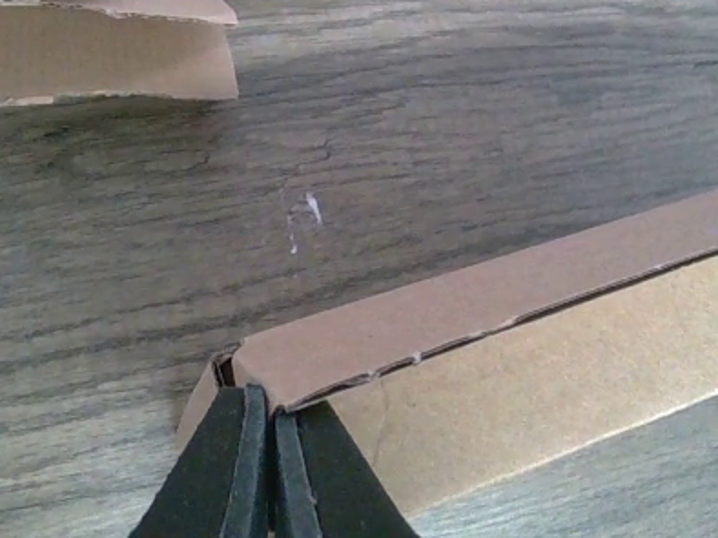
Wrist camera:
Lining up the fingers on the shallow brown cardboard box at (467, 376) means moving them 28 mm to the right and 2 mm up.
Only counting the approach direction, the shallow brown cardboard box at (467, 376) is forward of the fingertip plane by 8 mm.
